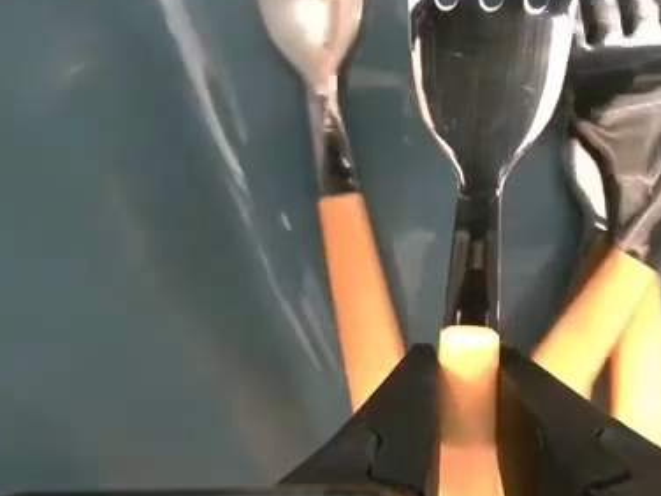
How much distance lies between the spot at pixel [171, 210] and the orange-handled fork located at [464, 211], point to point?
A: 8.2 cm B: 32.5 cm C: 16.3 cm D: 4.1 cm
A
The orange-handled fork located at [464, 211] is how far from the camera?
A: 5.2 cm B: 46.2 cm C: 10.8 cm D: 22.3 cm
C
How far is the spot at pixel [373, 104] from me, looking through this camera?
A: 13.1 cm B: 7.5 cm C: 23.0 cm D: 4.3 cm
A
